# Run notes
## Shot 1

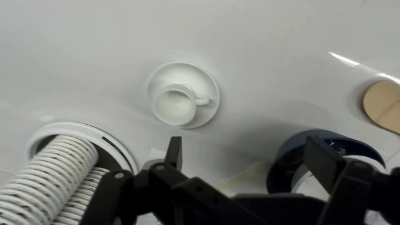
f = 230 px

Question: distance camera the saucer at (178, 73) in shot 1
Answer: 14.7 inches

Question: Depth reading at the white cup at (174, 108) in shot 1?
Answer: 14.7 inches

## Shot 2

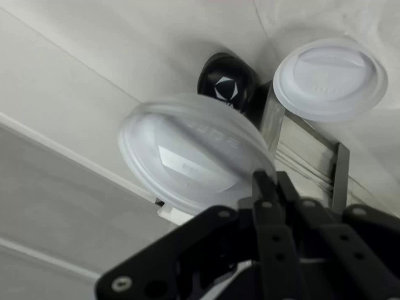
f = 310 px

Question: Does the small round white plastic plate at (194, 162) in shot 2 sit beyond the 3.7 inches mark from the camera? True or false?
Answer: true

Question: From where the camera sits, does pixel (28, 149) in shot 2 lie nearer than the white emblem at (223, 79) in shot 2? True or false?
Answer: false

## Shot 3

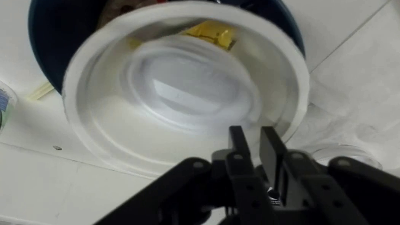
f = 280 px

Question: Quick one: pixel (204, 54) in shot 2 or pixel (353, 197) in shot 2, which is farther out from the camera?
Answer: pixel (353, 197) in shot 2

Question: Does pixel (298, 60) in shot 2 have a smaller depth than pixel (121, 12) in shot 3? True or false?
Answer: false

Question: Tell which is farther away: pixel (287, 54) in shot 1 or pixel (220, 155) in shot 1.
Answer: pixel (220, 155) in shot 1

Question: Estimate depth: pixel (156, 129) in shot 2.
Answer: 6.9 inches

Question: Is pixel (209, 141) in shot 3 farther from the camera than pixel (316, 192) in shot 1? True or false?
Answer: false

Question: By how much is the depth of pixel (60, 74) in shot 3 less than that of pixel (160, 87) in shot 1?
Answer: 7.2 inches

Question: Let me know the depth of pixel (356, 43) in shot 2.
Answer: 9.2 inches

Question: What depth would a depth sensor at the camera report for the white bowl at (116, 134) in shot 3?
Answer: 8.5 inches

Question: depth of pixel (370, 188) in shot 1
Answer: 3.6 inches

